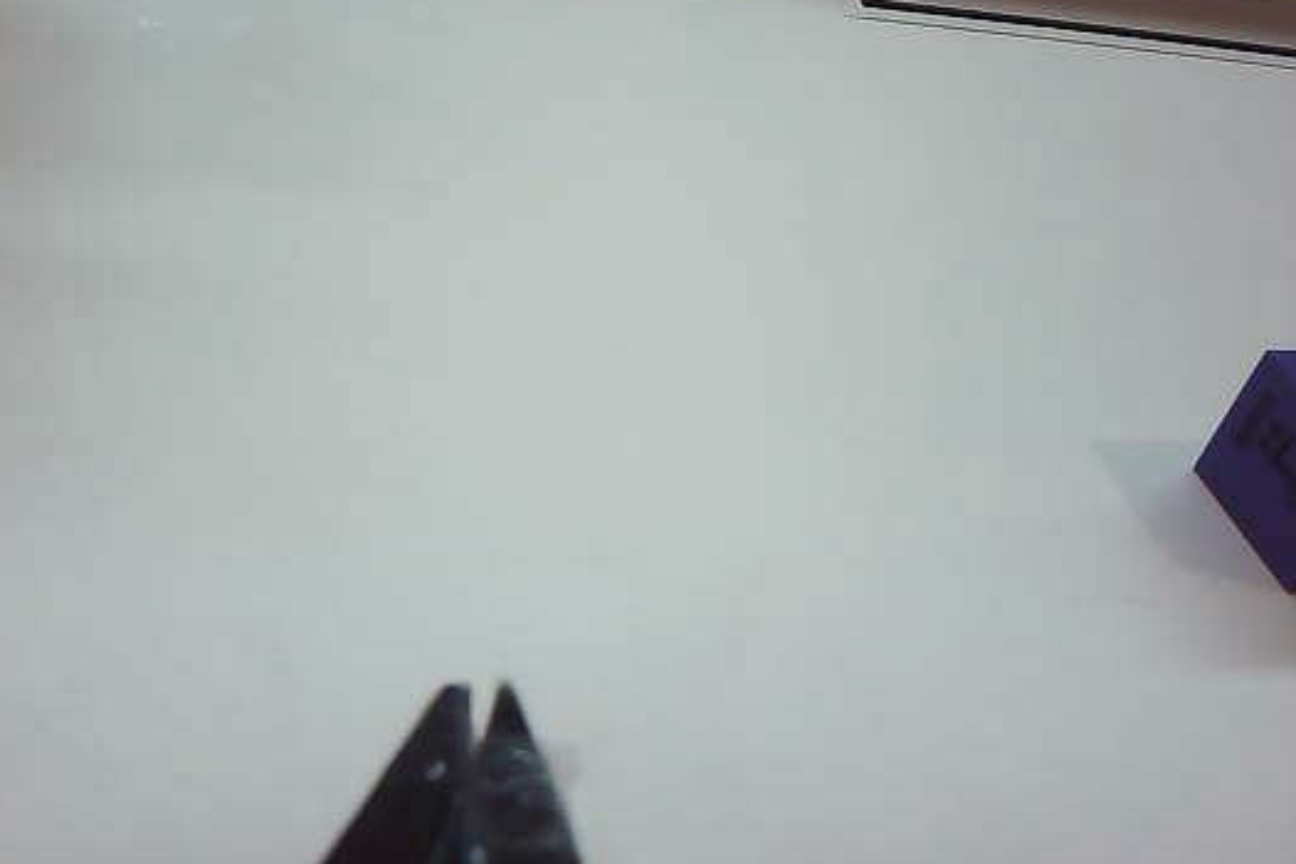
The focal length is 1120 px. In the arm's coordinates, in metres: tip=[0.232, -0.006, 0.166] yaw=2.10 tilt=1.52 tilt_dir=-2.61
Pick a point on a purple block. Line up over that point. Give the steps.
Purple block: at (1292, 470)
Going straight down, the gripper lands: below the image
Gap right in the image ≈ 0.223 m
Gap up in the image ≈ 0.191 m
Image right, in the arm's axes = (cos(yaw), sin(yaw)) = (cos(2.10), sin(2.10)) = (-0.505, 0.863)
Image up, in the arm's axes = (-sin(yaw), cos(yaw)) = (-0.863, -0.505)
Move = gap right · image right + gap up · image up = 0.223 · (-0.505, 0.863) + 0.191 · (-0.863, -0.505) = (-0.277, 0.096) m
Target = tip + move = (0.232, -0.006) + (-0.277, 0.096) = (-0.045, 0.090) m
Length of the move = √((-0.277)² + 0.096²) = 0.293 m
Lined up before the move (within 0.02 m)? 0.293 ≥ 0.02, so no
